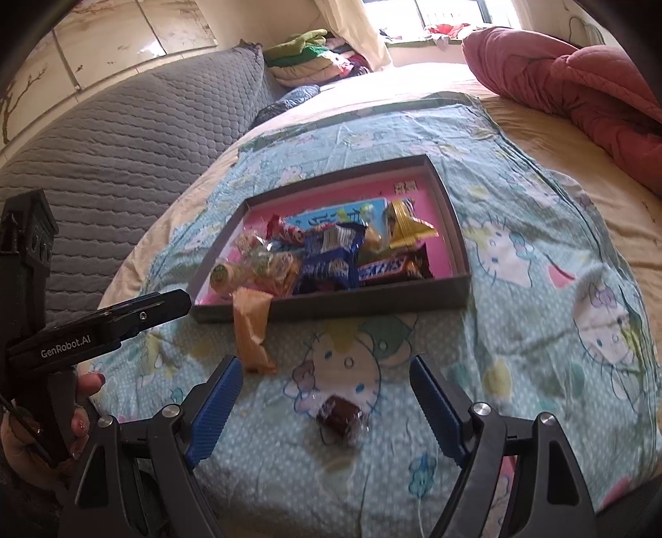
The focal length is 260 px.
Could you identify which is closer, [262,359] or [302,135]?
[262,359]

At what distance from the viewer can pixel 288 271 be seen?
25.1 cm

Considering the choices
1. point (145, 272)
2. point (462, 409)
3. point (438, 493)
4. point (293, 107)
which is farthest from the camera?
point (293, 107)

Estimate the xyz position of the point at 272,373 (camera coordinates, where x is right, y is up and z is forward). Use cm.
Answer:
(-4.8, -7.2, 21.0)

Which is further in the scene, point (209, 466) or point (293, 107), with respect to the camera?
point (293, 107)

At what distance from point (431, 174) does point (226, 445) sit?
374 mm

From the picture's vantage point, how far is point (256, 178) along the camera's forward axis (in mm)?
527

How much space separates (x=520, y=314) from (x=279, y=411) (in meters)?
0.204

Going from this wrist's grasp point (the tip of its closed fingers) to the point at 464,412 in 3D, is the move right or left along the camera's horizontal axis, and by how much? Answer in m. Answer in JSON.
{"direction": "right", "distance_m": 0.046}

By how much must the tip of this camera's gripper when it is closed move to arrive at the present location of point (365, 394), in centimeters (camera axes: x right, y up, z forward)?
(2.6, -3.9, 4.2)

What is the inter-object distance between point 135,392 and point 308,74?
1.996 m

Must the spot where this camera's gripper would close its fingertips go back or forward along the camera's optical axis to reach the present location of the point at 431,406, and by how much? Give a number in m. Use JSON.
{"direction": "back", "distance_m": 0.041}

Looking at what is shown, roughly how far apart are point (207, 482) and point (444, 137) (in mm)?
601

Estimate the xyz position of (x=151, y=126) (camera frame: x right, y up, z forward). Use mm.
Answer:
(-630, 585, 600)

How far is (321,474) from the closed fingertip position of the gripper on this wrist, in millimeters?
89

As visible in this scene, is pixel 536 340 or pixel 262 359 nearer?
pixel 536 340

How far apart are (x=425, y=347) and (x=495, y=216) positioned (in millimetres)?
179

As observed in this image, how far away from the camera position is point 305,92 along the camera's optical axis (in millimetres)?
1108

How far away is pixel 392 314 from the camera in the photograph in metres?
0.204

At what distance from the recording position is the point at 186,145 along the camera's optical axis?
0.751m

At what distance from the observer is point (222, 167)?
0.695 metres

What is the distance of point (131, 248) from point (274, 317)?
0.632 metres

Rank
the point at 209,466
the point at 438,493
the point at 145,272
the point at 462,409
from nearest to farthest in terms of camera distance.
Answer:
the point at 462,409, the point at 438,493, the point at 209,466, the point at 145,272

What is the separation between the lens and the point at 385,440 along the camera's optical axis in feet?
0.467

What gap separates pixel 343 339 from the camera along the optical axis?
0.680 feet

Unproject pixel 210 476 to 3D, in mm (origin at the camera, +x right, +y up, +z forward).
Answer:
(-100, -158, 156)

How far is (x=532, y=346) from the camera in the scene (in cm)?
13.6
